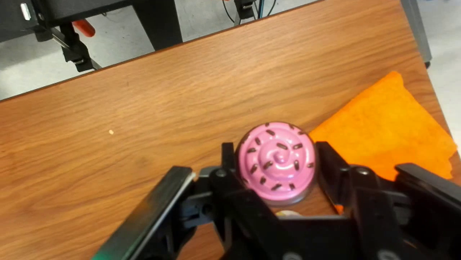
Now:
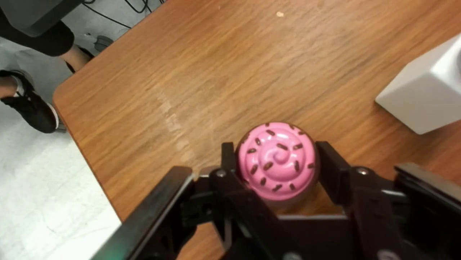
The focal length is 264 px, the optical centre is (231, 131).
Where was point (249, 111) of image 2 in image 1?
[66, 188]
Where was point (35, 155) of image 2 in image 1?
out of view
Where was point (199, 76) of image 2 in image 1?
[41, 153]
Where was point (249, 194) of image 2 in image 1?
on the gripper
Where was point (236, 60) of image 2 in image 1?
[70, 151]
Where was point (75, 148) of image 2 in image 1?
out of view
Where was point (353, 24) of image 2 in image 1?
[151, 154]
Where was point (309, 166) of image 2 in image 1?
moved
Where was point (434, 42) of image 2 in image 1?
hidden
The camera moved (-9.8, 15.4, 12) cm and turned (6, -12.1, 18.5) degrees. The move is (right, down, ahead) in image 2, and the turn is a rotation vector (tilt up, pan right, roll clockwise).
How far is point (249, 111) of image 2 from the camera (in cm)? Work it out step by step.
Match in image 1: (66, 188)
Lens distortion: small
Corrected for the turn = (66, 188) rotated by (-6, 12.1, -18.5) degrees = (159, 249)
Disparity in y = 249 - 111 = 138 px
Pixels from centre = 249 - 131 = 118 px
Depth = (focal length * move down - pixels from centre * move ahead) / disparity = (264 * 15.4 - 118 * 12) / 138 = (4065.6 - 1416) / 138 = 2649.6 / 138 = 19.2 cm
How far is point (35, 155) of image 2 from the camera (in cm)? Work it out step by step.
Match in image 1: out of view, so can't triangulate
Depth ~ 98.8 cm
